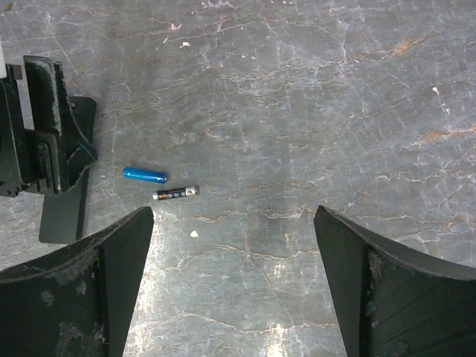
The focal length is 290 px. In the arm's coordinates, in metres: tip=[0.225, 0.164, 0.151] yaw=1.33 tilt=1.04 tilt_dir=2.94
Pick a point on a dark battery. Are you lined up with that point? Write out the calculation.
Dark battery: at (194, 190)
Going straight down, the gripper lands at: (242, 219)
Offset right in the picture ~ -0.046 m
Offset up in the picture ~ 0.029 m
Picture right, in the arm's axes = (cos(yaw), sin(yaw)) = (cos(1.33), sin(1.33)) = (0.238, 0.971)
Picture up, in the arm's axes = (-sin(yaw), cos(yaw)) = (-0.971, 0.238)
Move = offset right * picture right + offset up * picture up = -0.046 * (0.238, 0.971) + 0.029 * (-0.971, 0.238) = (-0.039, -0.038) m
New position = tip + move = (0.225, 0.164) + (-0.039, -0.038) = (0.186, 0.126) m
Distance to move = sqrt((-0.039)**2 + (-0.038)**2) = 0.054 m
Lined up (within 0.02 m)? 0.054 >= 0.02, so no
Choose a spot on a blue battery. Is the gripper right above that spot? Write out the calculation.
Blue battery: at (144, 175)
Going straight down, the gripper lands at: (242, 219)
Offset right in the picture ~ -0.095 m
Offset up in the picture ~ 0.045 m
Picture right, in the arm's axes = (cos(yaw), sin(yaw)) = (cos(1.33), sin(1.33)) = (0.238, 0.971)
Picture up, in the arm's axes = (-sin(yaw), cos(yaw)) = (-0.971, 0.238)
Move = offset right * picture right + offset up * picture up = -0.095 * (0.238, 0.971) + 0.045 * (-0.971, 0.238) = (-0.066, -0.082) m
New position = tip + move = (0.225, 0.164) + (-0.066, -0.082) = (0.159, 0.082) m
Distance to move = sqrt((-0.066)**2 + (-0.082)**2) = 0.105 m
Lined up (within 0.02 m)? 0.105 >= 0.02, so no
